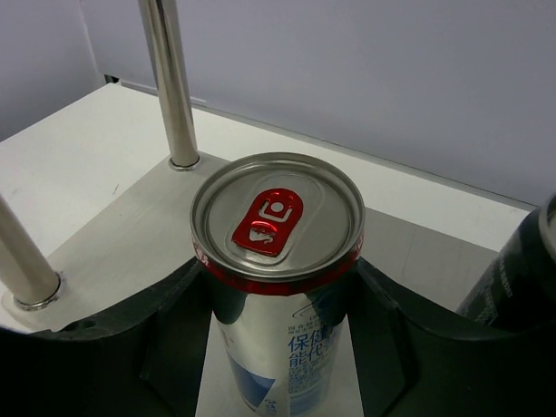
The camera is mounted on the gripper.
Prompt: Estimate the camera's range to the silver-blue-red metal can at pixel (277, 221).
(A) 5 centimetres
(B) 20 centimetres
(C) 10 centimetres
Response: (C) 10 centimetres

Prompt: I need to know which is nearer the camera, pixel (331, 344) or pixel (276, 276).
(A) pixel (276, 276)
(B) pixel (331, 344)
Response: (A) pixel (276, 276)

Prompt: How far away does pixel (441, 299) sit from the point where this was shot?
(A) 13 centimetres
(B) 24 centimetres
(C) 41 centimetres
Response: (B) 24 centimetres

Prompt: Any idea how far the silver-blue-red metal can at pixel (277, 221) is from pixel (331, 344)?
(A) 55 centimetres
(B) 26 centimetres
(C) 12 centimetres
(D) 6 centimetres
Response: (D) 6 centimetres

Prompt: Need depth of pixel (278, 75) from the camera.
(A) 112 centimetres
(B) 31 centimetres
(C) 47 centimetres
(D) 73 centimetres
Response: (C) 47 centimetres

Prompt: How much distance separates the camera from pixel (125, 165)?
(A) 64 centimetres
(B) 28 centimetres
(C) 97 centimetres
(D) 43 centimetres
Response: (D) 43 centimetres

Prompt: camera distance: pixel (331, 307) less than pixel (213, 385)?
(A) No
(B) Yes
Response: (B) Yes

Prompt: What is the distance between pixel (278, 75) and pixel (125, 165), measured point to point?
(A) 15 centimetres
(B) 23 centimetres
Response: (B) 23 centimetres

